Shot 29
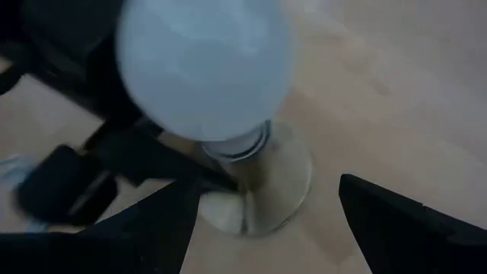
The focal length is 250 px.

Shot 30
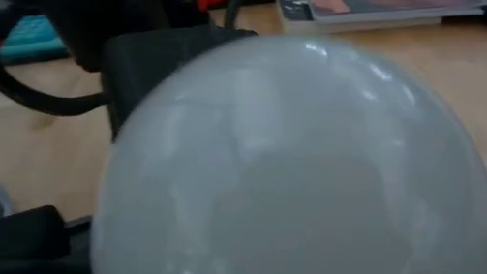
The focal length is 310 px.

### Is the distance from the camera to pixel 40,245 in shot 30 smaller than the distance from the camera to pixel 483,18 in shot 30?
yes

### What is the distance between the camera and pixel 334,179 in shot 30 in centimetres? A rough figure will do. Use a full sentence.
Pixel 334,179 in shot 30 lies at roughly 5 cm from the camera.

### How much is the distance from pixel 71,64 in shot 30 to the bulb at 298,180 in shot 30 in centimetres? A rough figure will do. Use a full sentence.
The vector from pixel 71,64 in shot 30 to the bulb at 298,180 in shot 30 has a length of 46 cm.

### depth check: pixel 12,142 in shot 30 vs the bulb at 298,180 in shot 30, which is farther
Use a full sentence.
Between pixel 12,142 in shot 30 and the bulb at 298,180 in shot 30, the object deeper in the scene is pixel 12,142 in shot 30.

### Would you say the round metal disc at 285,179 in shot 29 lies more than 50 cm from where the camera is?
no

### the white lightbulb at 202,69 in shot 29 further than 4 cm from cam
yes

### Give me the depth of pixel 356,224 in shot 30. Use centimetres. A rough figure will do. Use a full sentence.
Pixel 356,224 in shot 30 sits 5 cm from the camera.

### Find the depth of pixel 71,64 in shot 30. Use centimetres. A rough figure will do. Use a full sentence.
The distance between the camera and pixel 71,64 in shot 30 comes out to 43 cm.

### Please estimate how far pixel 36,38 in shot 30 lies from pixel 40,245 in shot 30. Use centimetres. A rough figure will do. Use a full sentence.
The distance from pixel 36,38 in shot 30 to pixel 40,245 in shot 30 is 42 cm.

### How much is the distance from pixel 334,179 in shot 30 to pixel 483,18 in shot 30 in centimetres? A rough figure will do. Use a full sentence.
The straight-line distance between pixel 334,179 in shot 30 and pixel 483,18 in shot 30 is 48 cm.

